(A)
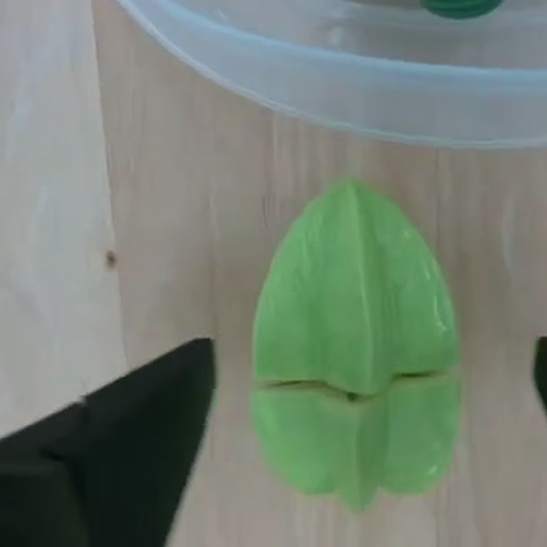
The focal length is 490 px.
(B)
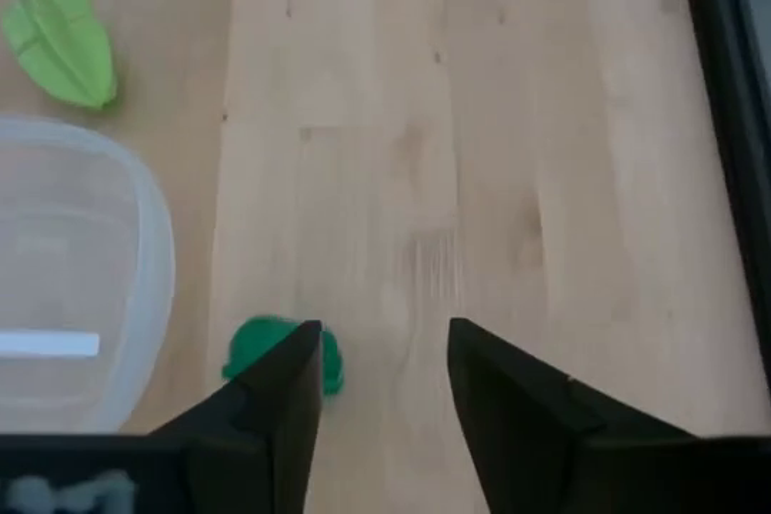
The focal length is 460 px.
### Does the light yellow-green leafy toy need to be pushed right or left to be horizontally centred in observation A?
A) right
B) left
B

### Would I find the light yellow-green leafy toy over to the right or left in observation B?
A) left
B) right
A

